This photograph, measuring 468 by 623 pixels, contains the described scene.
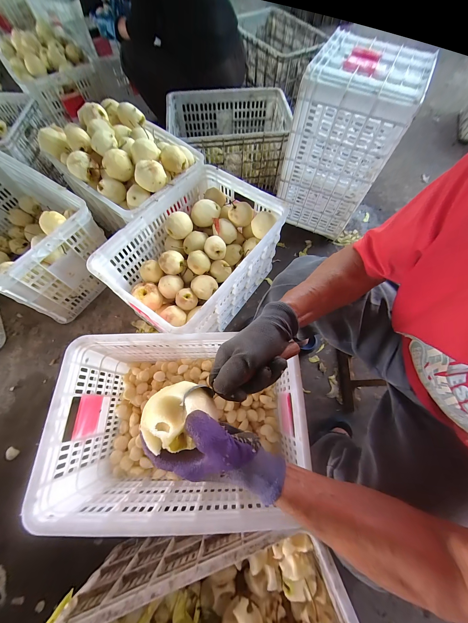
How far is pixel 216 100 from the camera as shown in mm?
1041

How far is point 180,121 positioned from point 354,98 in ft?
2.769

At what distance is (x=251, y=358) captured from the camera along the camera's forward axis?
0.830 feet

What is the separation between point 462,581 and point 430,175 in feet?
5.202

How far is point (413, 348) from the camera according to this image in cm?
37.0

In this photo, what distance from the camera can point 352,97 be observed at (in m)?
0.580

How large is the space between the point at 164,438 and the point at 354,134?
866 mm

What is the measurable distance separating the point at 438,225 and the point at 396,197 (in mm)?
1184

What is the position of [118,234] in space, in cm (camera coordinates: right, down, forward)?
(-32.9, -22.0, 63.6)

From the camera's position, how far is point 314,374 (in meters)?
0.784

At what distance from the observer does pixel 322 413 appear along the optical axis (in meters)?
0.733

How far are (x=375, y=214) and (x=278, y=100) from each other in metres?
0.704

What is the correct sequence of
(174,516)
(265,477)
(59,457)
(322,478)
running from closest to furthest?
(265,477) → (322,478) → (174,516) → (59,457)

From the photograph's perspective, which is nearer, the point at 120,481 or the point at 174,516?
the point at 174,516

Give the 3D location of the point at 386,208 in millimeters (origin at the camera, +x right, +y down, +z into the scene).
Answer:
(747, -506, 1094)

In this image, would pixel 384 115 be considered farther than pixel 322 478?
Yes

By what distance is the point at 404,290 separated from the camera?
31.7cm

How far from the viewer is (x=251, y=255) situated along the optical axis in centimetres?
60.9

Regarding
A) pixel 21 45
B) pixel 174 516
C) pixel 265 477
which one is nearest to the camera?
pixel 265 477

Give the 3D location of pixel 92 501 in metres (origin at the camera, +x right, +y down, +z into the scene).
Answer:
(-0.303, 0.406, 0.478)

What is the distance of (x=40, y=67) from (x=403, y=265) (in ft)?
5.724

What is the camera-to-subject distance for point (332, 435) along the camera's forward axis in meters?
0.604
